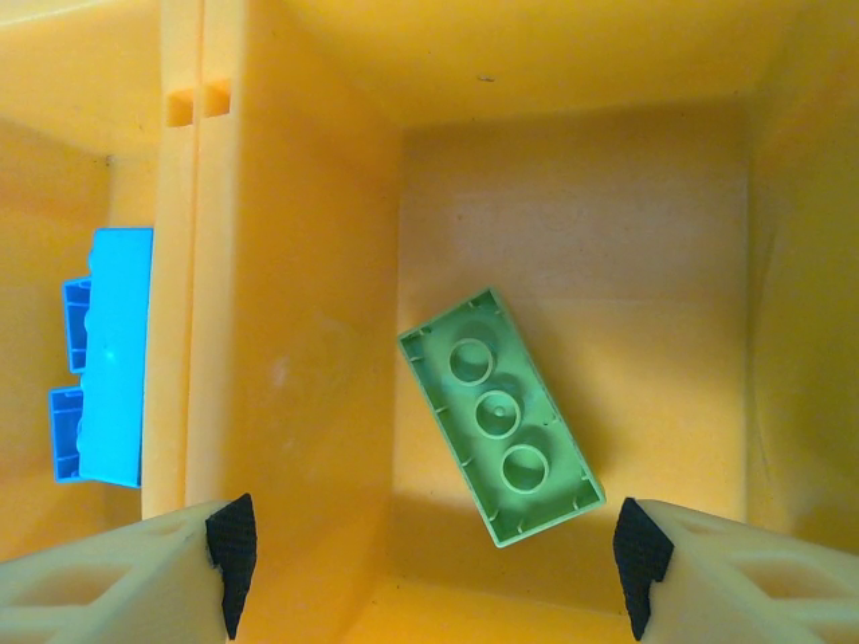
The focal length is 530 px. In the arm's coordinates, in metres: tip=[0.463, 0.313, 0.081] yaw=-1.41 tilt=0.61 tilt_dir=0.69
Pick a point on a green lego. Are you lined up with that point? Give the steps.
Green lego: pixel (499, 419)
Going straight down, the gripper lands at: (488, 476)
Error right in the picture ~ 0.003 m
Error up in the picture ~ 0.015 m
Picture right, in the arm's axes = (cos(yaw), sin(yaw)) = (cos(-1.41), sin(-1.41)) = (0.160, -0.987)
Picture up, in the arm's axes = (-sin(yaw), cos(yaw)) = (0.987, 0.160)
Move = error right * picture right + error up * picture up = 0.003 * (0.160, -0.987) + 0.015 * (0.987, 0.160) = (0.015, -0.001) m
Target = tip + move = (0.463, 0.313) + (0.015, -0.001) = (0.478, 0.312) m
Length of the move = sqrt(0.015**2 + (-0.001)**2) = 0.015 m
Lined up (within 0.02 m)? 0.015 < 0.02, so yes
